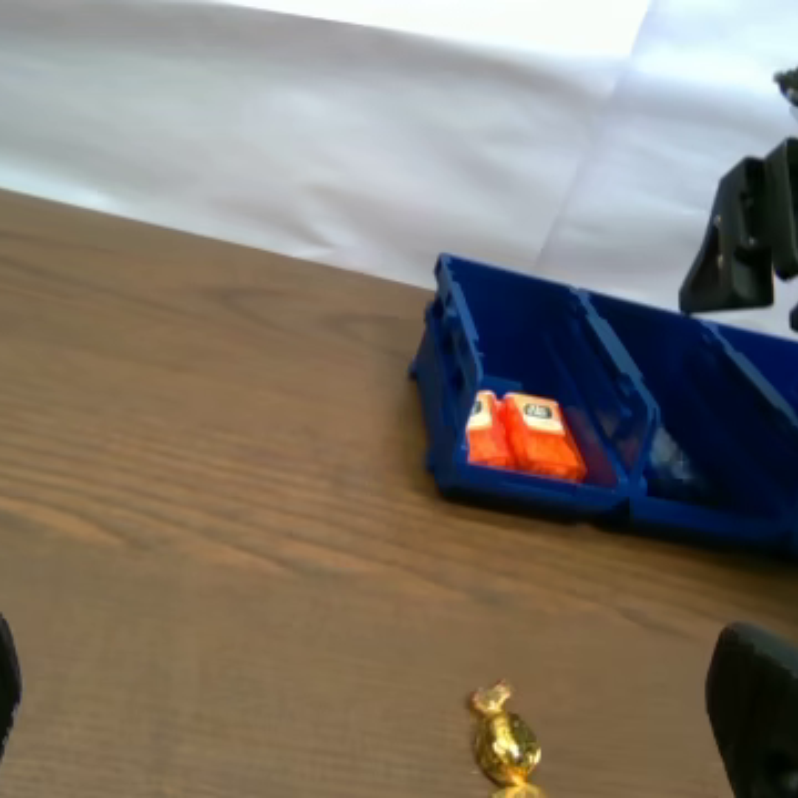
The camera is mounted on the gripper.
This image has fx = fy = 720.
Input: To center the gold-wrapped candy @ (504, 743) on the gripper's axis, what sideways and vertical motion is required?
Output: Right: 5.1cm, then down: 16.0cm.
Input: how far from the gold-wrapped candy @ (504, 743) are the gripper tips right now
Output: 20.3cm.
